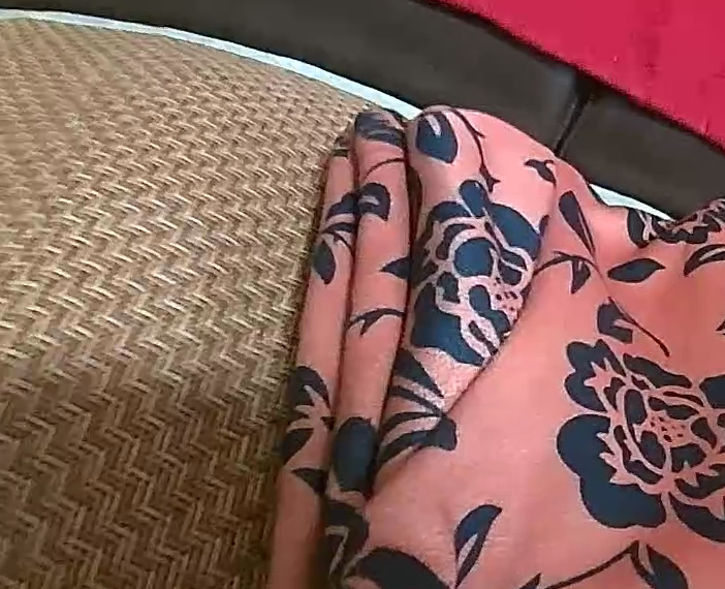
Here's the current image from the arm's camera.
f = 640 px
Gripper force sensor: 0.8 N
- What's the depth of the spot at [528, 458] in this frame, in inches? A rough figure will do. Leave out the unit.
= 5
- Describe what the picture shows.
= A folded pink cloth with dark blue flowers lies on a tan woven surface, with a dark padded edge and something bright red behind it.
- Is it the cloth seen at [638, 453] or the spot at [405, 80] that's closer to the camera?
= cloth seen at [638, 453]
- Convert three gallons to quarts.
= Three gallons is 12 quarts.
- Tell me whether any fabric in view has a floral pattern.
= Yes, there is fabric with a floral pattern in view.
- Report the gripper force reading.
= The gripper force reading is 0.8 N.
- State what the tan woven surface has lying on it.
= A pink cloth with dark flowers is lying on the tan woven surface.
- From where this photo was taken, how far away is the spot at [556, 530], in inches? A rough figure will do. Leave out the unit.
= 5
